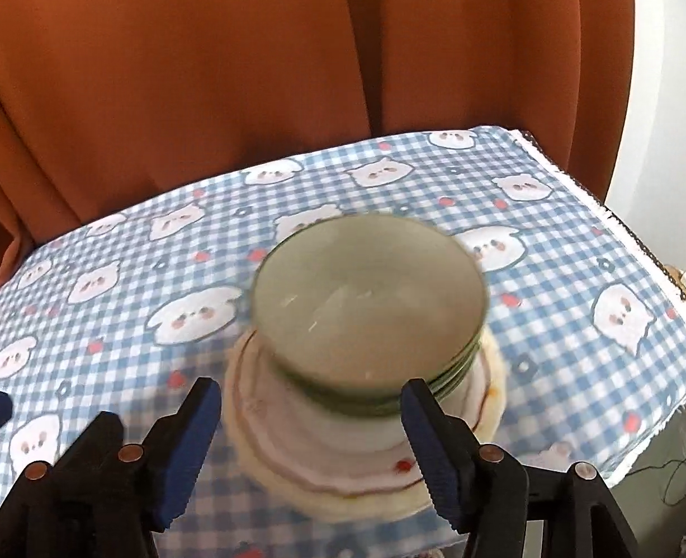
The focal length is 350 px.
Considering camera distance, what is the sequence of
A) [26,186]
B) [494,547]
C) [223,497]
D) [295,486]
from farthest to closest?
[26,186]
[223,497]
[295,486]
[494,547]

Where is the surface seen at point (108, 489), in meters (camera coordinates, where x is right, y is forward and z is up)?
(-0.051, 0.052, -0.047)

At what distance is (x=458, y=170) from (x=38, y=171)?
760 millimetres

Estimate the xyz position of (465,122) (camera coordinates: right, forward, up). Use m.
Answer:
(0.256, 0.623, 0.318)

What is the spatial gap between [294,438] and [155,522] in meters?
0.156

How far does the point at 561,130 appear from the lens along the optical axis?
0.520 m

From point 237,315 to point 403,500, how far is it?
248 mm

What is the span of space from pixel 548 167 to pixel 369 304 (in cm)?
51.8

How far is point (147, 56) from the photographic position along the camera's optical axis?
1.286 feet

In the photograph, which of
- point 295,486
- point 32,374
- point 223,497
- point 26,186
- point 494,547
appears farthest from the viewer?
point 26,186

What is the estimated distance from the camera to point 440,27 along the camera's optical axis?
1.530ft

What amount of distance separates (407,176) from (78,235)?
24.69 inches

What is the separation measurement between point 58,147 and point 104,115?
0.377ft

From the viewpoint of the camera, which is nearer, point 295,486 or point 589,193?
point 295,486

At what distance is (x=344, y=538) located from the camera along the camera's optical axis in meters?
0.190

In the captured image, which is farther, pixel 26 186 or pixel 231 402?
pixel 26 186

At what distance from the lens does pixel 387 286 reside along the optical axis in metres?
0.208

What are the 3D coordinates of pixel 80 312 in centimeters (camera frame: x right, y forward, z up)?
(-36.3, 37.6, -4.2)

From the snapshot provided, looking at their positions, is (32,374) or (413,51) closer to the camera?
(32,374)

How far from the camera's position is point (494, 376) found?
21.8cm

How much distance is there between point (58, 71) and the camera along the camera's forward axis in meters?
0.339

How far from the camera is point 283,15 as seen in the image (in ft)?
1.333

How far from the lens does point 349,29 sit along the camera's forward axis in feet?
1.449
